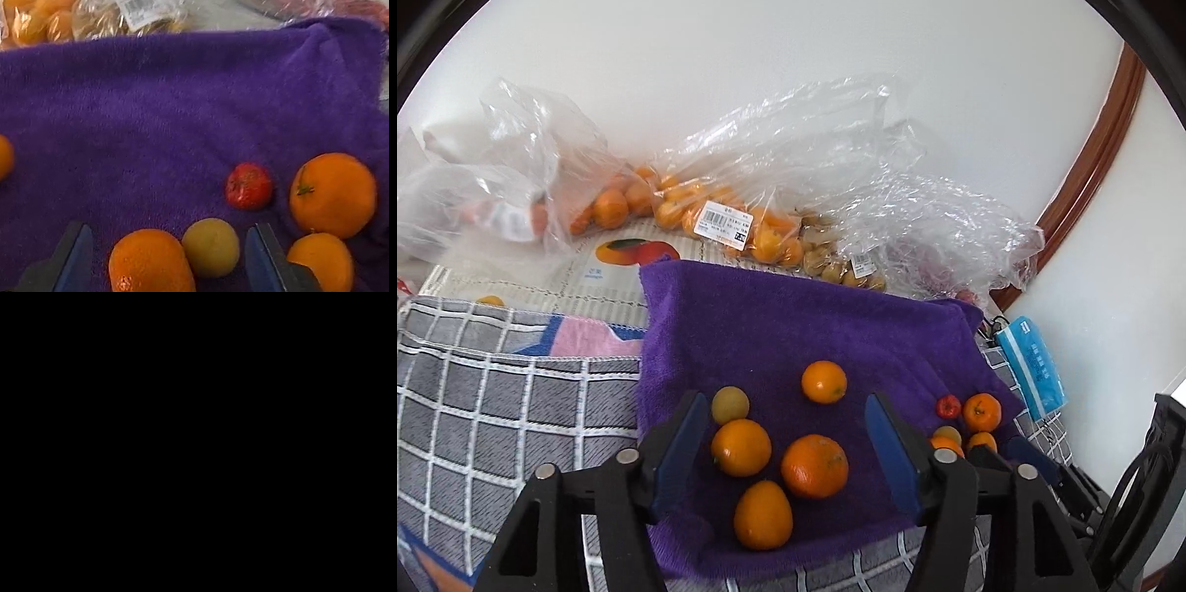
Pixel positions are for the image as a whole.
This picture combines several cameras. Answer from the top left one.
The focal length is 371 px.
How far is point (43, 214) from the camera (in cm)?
18.9
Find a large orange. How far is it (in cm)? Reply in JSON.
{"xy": [152, 277], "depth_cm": 13.1}
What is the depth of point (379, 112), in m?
0.186
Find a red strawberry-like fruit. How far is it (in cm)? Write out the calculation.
Location: (248, 187)
Opposite edges: (224, 186), (274, 186)
Size in the image = 274 - 224 = 50 px
Real size ≈ 2.5 cm
Distance = focal length · real size / size in the image = 371 · 2.5 / 50 = 18.6 cm
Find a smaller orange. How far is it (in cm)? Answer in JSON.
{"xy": [320, 262], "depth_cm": 13.7}
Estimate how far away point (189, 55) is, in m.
0.255
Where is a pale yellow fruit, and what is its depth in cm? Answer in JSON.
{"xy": [209, 247], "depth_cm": 15.2}
